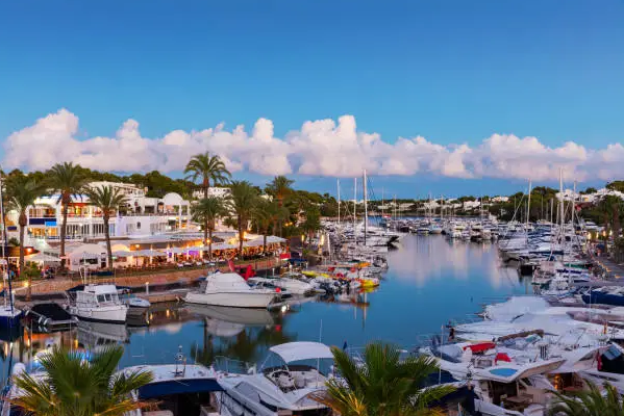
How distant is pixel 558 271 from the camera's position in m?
61.5

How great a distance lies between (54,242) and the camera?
61481 millimetres

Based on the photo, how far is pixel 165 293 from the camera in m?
48.9

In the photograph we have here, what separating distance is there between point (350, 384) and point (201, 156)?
2400 inches

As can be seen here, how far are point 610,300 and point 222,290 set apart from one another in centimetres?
2863

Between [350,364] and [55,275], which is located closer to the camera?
[350,364]

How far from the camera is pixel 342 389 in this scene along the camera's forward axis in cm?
1013

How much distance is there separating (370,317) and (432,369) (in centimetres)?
3618

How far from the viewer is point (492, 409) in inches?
729

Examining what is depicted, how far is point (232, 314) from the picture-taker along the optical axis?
149 ft

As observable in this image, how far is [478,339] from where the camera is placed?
104 feet

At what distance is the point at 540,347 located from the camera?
23.9m

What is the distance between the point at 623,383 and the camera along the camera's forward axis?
843 inches

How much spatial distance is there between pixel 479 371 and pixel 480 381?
31cm

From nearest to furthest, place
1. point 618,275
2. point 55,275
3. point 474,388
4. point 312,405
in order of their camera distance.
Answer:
1. point 312,405
2. point 474,388
3. point 55,275
4. point 618,275

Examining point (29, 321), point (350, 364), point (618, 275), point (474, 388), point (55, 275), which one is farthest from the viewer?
point (618, 275)

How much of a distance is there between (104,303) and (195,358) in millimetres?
10705

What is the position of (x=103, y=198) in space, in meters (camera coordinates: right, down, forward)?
(-18.66, -0.88, 52.76)

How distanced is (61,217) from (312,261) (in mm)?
31509

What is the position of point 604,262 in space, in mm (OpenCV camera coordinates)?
(36355, 6797, 73488)

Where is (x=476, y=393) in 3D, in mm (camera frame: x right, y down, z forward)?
(5480, 6194, 19692)

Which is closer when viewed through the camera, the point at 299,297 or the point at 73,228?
the point at 299,297

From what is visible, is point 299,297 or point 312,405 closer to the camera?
point 312,405
